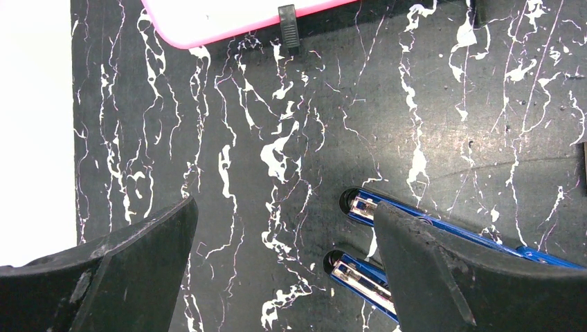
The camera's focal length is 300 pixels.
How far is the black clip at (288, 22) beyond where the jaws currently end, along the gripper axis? about 5.9 in
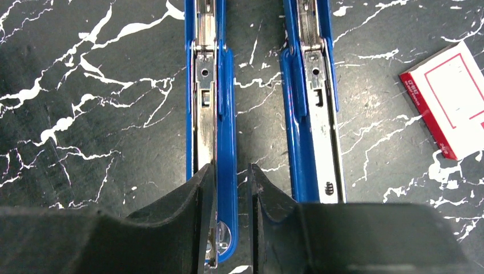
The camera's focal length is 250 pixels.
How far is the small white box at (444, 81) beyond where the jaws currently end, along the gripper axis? about 1.9 in
